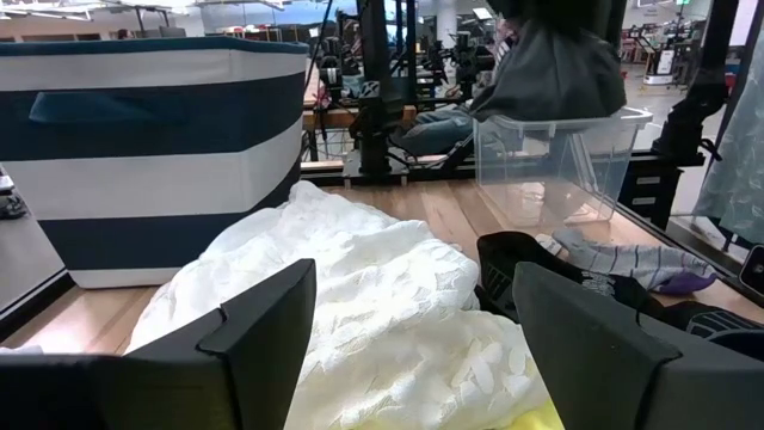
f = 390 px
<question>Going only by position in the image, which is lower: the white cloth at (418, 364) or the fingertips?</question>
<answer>the white cloth at (418, 364)</answer>
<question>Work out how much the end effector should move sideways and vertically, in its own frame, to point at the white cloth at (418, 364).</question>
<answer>right 0.9 cm, then down 10.0 cm</answer>
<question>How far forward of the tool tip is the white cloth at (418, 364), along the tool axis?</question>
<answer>8.4 cm</answer>
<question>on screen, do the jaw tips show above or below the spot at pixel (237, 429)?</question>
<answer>above</answer>
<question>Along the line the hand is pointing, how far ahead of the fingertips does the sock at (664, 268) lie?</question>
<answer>26.7 cm</answer>
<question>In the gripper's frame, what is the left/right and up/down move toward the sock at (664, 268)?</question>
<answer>right 28.5 cm, then down 13.2 cm</answer>
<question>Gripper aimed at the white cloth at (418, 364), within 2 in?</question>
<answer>no</answer>
